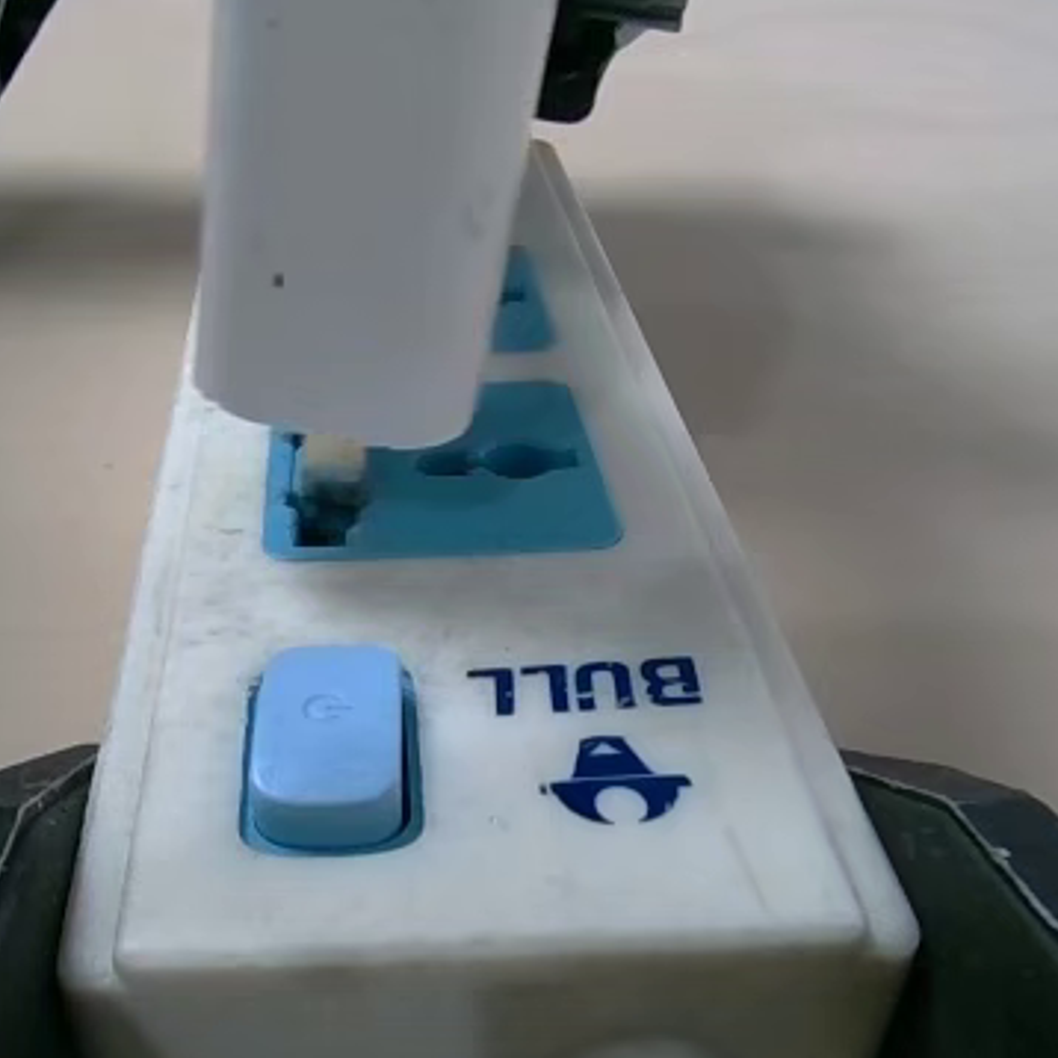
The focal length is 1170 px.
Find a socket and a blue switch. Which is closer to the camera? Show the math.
Socket: pixel (435, 474), depth ≈ 11.0 cm
Blue switch: pixel (326, 746), depth ≈ 7.8 cm
Comparison: 7.8 < 11.0
Closer: blue switch
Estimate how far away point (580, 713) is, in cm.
8.5
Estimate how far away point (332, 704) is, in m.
0.081
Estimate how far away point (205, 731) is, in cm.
8.5
